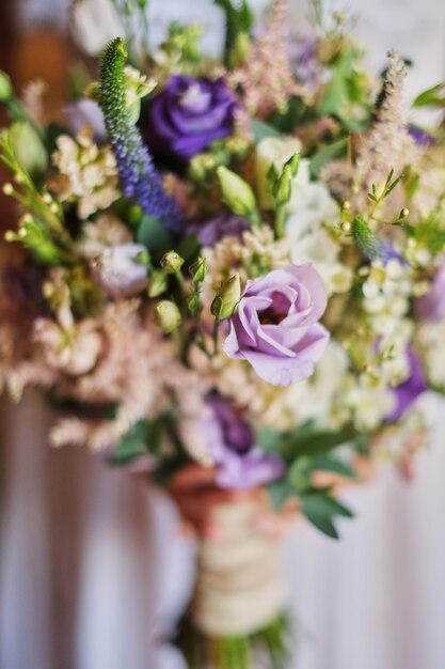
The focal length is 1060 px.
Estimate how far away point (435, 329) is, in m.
0.631
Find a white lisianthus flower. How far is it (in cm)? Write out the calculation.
Location: (316, 232)
Edge pixels: (301, 161), (334, 292)
Span in pixels = √((334 - 301)² + (292 - 161)²) = 135 px
Physical span ≈ 7.1 cm
Distance = focal length · physical span / span in pixels = 1060 · 7.1 / 135 = 55.7 cm
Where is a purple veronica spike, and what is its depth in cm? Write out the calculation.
Location: (131, 142)
Edge pixels: (106, 48), (168, 228)
Span in pixels = √((168 - 106)² + (228 - 48)²) = 190 px
Physical span ≈ 9.5 cm
Distance = focal length · physical span / span in pixels = 1060 · 9.5 / 190 = 53.0 cm
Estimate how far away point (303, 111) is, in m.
0.601
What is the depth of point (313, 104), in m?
0.602
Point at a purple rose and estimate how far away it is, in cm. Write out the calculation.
Location: (281, 325)
Edge pixels: (265, 379), (298, 265)
Span in pixels = √((298 - 265)² + (379 - 265)²) = 119 px
Physical span ≈ 5.5 cm
Distance = focal length · physical span / span in pixels = 1060 · 5.5 / 119 = 49.0 cm
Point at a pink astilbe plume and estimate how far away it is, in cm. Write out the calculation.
Location: (128, 379)
Edge pixels: (62, 445), (163, 338)
Span in pixels = √((163 - 62)² + (445 - 338)²) = 147 px
Physical span ≈ 8.5 cm
Distance = focal length · physical span / span in pixels = 1060 · 8.5 / 147 = 61.3 cm
